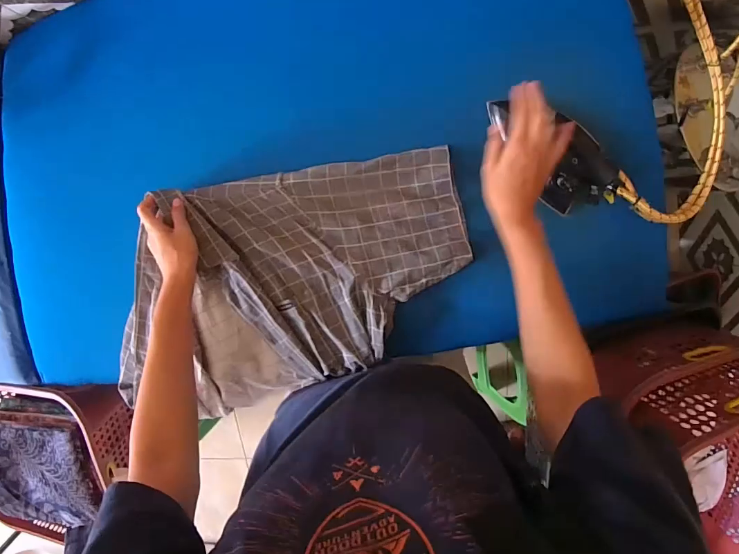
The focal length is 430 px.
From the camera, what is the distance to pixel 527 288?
0.450 m

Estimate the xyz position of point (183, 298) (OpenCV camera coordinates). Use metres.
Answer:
(-0.218, 0.026, 0.468)

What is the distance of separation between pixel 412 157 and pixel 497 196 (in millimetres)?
148

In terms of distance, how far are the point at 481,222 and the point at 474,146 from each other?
0.375ft

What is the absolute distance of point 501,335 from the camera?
0.515 m

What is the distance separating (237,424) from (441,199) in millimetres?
1189

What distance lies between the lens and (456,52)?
57.8cm

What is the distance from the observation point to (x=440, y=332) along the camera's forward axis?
577mm

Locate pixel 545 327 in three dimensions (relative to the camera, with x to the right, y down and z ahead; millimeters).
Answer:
(183, 53, 415)

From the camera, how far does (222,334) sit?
1.920 feet

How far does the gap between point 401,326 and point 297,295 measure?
0.510 ft

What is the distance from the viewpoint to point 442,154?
0.580m

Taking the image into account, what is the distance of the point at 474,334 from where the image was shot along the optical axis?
54.1 cm

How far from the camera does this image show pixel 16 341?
0.597 metres

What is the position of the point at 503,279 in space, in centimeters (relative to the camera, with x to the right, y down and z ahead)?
(17.9, 0.4, 55.2)

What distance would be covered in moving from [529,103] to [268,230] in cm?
38.6

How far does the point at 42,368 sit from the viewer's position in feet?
1.998
